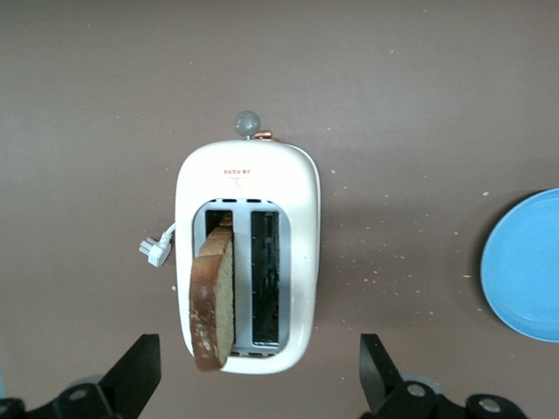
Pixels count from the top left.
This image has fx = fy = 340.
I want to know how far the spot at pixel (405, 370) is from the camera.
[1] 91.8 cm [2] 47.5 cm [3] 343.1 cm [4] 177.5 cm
[2]

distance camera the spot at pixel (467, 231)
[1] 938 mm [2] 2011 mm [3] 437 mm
[3]

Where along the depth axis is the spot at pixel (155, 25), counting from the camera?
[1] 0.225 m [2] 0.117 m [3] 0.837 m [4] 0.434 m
[4]

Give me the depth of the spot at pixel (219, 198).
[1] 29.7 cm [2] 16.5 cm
[1]

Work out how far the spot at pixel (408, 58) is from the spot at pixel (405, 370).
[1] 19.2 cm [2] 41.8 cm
[2]

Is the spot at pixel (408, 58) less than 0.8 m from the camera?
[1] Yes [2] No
[1]

